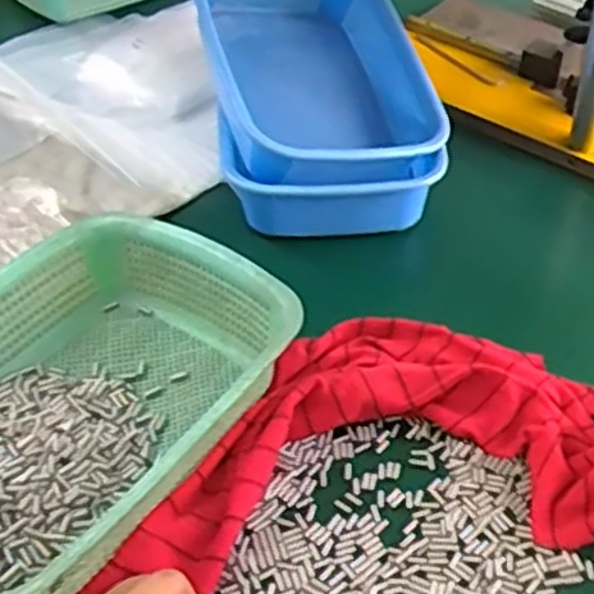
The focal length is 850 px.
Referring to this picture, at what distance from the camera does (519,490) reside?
23.39 inches

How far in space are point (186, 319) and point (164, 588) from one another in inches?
9.74

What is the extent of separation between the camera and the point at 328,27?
95.3 cm

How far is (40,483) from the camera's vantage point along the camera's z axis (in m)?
0.579

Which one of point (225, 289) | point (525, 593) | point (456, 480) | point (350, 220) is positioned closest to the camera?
point (525, 593)

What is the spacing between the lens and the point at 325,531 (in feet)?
1.898

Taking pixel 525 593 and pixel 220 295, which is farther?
pixel 220 295

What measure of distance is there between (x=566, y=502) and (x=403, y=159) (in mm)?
349

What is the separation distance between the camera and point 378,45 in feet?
2.934

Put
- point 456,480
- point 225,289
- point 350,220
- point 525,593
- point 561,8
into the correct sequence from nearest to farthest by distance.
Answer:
point 525,593 → point 456,480 → point 225,289 → point 350,220 → point 561,8

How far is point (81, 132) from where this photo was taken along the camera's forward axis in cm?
93.0

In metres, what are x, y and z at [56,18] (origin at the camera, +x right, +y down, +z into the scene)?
(-0.297, -0.350, 1.096)

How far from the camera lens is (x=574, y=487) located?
0.577 meters

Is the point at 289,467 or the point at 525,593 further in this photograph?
the point at 289,467

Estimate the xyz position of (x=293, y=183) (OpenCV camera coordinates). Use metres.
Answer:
(-0.002, -0.102, 0.768)

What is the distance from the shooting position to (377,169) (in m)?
0.777

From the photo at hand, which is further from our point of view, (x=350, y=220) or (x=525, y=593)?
(x=350, y=220)

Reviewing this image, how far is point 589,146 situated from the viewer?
873 millimetres

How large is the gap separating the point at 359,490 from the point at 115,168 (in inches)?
17.37

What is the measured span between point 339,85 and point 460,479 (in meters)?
0.517

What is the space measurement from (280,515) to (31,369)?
224 millimetres

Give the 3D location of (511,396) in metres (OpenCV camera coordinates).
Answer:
(0.159, 0.073, 0.617)

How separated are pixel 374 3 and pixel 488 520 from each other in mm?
563
